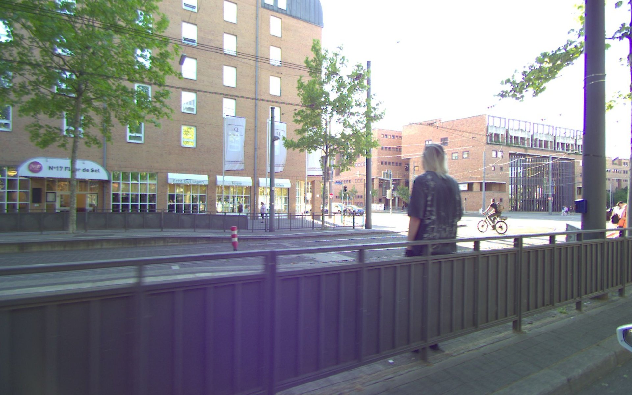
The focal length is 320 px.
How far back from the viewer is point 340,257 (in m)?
9.15

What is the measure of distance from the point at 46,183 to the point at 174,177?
376 inches

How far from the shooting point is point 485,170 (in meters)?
69.1

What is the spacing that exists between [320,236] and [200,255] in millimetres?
6117

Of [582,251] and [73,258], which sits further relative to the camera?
[73,258]

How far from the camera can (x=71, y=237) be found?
10538mm

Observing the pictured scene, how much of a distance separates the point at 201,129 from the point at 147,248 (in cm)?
1915

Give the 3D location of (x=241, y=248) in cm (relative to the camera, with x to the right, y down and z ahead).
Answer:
(-251, 153, 1059)

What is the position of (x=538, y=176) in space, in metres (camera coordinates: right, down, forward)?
(49.26, -4.97, 72.45)

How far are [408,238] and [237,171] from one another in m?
27.6

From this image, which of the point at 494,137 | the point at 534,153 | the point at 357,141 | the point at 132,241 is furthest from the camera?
the point at 534,153

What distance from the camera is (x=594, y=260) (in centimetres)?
449

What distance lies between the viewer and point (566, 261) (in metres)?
4.08

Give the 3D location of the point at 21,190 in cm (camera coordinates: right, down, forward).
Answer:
(-2427, -78, 2653)

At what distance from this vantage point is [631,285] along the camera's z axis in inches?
208

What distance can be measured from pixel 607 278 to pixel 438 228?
373cm

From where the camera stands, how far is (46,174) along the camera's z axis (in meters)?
20.5

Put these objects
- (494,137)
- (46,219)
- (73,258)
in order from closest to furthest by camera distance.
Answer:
(73,258)
(46,219)
(494,137)

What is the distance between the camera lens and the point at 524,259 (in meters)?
3.52

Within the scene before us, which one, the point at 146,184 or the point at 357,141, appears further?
the point at 146,184

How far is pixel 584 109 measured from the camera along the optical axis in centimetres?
483

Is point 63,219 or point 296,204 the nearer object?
point 63,219

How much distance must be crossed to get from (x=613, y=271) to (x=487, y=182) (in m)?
76.8
